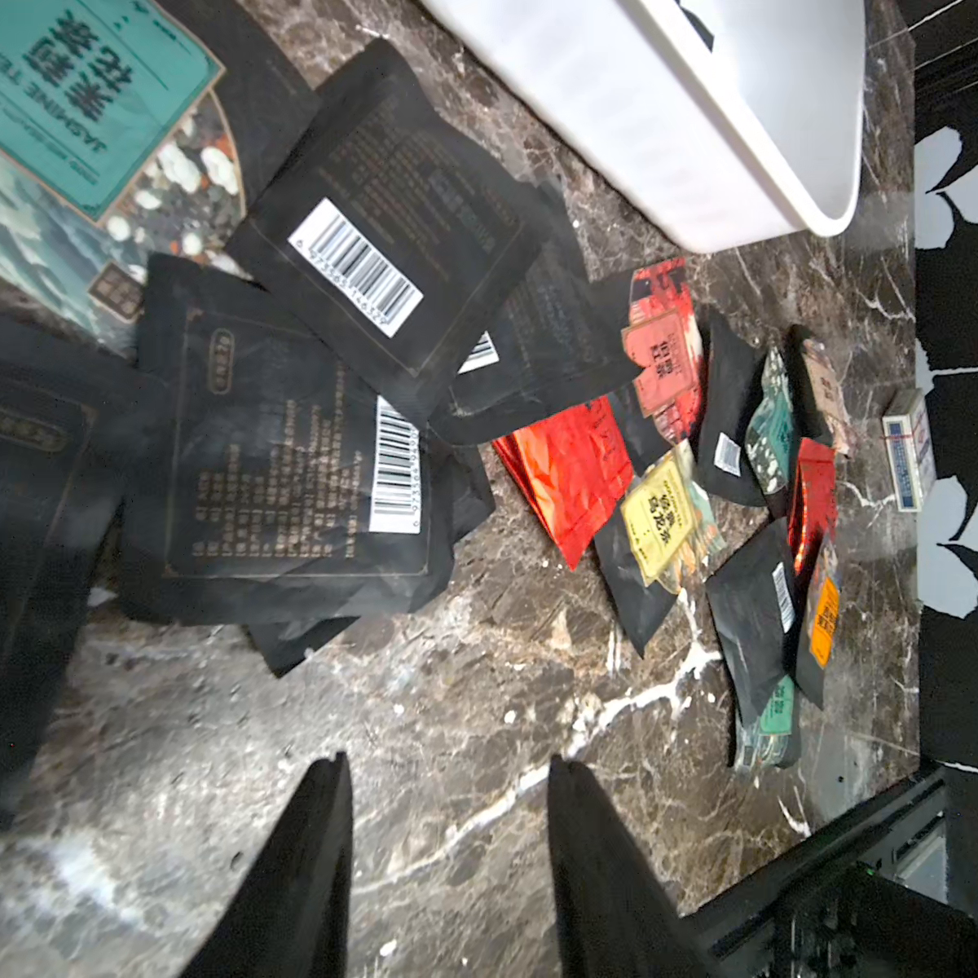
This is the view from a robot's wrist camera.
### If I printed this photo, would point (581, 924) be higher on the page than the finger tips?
no

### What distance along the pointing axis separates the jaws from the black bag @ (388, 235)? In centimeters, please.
10.4

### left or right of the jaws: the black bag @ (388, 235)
left

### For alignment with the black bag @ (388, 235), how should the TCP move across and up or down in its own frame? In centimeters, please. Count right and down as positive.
(-2.1, -7.4)

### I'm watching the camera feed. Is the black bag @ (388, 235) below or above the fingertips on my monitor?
above

